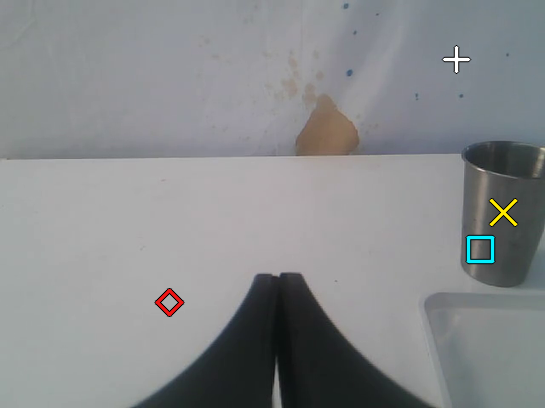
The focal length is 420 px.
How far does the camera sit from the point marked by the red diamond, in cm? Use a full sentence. The distance from the camera to the point marked by the red diamond is 40.9 centimetres.
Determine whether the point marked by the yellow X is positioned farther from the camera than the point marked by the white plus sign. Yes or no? No
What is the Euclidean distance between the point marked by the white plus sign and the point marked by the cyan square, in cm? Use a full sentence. In the real scene, the point marked by the white plus sign and the point marked by the cyan square are separated by 39.0 centimetres, point to point.
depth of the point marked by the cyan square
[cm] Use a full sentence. The distance between the lens and the point marked by the cyan square is 40.2 centimetres.
